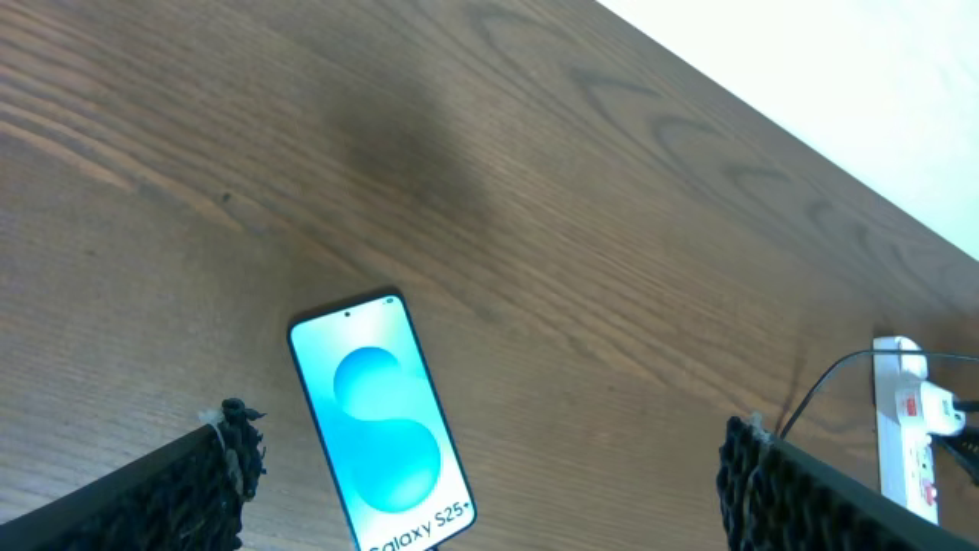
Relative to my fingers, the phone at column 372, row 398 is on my left.
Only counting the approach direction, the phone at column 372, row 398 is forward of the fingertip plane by 16.8 cm.
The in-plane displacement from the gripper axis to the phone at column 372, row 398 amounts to 7.4 cm left and 12.8 cm down.
